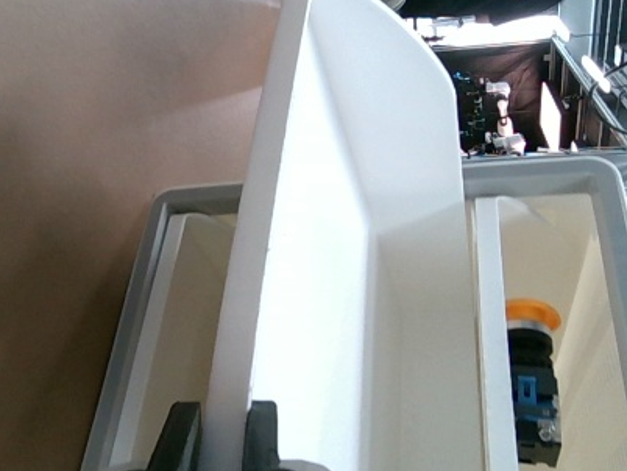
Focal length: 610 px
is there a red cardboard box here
No.
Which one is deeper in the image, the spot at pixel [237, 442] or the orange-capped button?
The orange-capped button.
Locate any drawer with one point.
[359, 220]
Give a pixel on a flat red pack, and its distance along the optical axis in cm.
No flat red pack in this image.
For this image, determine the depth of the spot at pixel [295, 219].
27.2cm.
